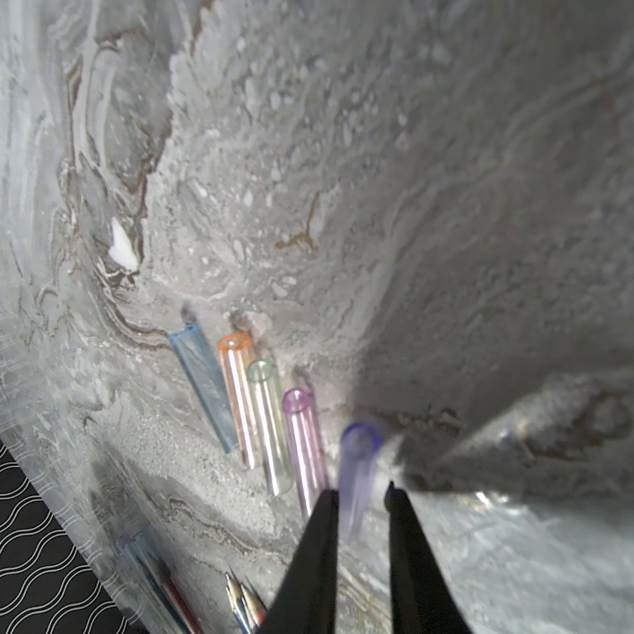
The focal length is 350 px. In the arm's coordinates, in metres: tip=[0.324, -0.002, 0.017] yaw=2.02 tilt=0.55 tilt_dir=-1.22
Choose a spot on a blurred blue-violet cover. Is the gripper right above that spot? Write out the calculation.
Blurred blue-violet cover: pixel (357, 471)
Going straight down, the gripper lands at: (390, 482)
Offset right in the image ≈ -0.009 m
Offset up in the image ≈ 0.001 m
Image right, in the arm's axes = (cos(yaw), sin(yaw)) = (cos(2.02), sin(2.02)) = (-0.434, 0.901)
Image up, in the arm's axes = (-sin(yaw), cos(yaw)) = (-0.901, -0.434)
Move = offset right × image right + offset up × image up = -0.009 × (-0.434, 0.901) + 0.001 × (-0.901, -0.434) = (0.003, -0.009) m
Target = tip + move = (0.324, -0.002) + (0.003, -0.009) = (0.327, -0.011) m
Distance to move = √(0.003² + (-0.009)²) = 0.009 m
Lined up (within 0.02 m)? 0.009 < 0.02, so yes
